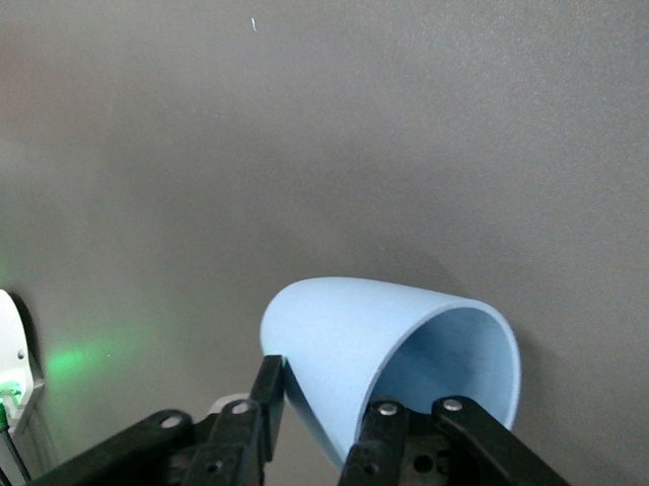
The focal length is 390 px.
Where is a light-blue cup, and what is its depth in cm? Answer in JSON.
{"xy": [357, 339], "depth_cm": 12.8}
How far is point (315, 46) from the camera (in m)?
0.221
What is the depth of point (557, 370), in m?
0.167
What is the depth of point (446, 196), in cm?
18.7
